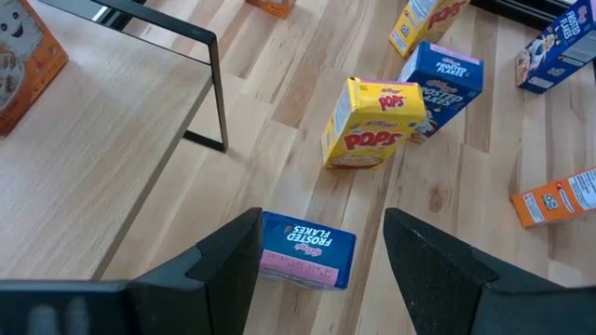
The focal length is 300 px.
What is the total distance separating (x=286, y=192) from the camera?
35.9cm

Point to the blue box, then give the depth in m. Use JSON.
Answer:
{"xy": [307, 248], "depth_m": 0.212}

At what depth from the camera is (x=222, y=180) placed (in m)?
0.352

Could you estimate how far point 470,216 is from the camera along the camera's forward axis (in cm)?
38.5

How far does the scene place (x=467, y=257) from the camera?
68 mm

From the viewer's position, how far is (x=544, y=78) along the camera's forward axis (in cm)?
45.8

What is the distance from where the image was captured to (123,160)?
19.4 centimetres

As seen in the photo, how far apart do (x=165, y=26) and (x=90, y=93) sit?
7.0cm

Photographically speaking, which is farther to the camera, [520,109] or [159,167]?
[520,109]

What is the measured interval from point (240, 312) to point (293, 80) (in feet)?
1.245

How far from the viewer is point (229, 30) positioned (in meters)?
0.440

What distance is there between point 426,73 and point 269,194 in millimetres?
214

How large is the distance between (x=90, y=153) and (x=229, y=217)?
0.552 ft

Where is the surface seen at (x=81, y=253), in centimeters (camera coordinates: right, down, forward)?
(-12.5, 4.8, 17.0)

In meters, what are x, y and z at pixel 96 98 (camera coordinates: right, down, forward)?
(-0.141, -0.050, 0.208)

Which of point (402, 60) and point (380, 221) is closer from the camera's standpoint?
point (380, 221)

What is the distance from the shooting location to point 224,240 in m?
0.077

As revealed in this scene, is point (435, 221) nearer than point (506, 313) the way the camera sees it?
No
